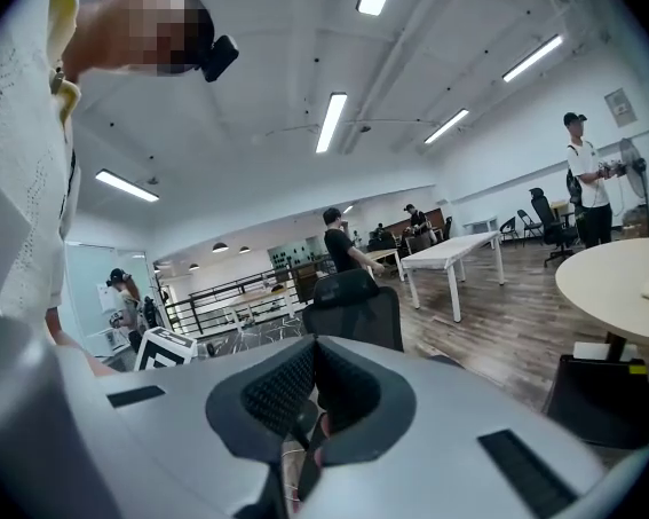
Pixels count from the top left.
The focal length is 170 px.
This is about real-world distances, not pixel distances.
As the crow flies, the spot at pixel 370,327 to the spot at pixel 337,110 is 255 cm.
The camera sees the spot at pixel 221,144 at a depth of 276 cm.
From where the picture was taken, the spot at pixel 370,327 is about 89 cm away.
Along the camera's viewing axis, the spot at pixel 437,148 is 432 cm out.
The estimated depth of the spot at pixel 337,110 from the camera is 184 cm.
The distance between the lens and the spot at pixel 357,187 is 432 cm.
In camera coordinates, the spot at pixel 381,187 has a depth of 447 cm.
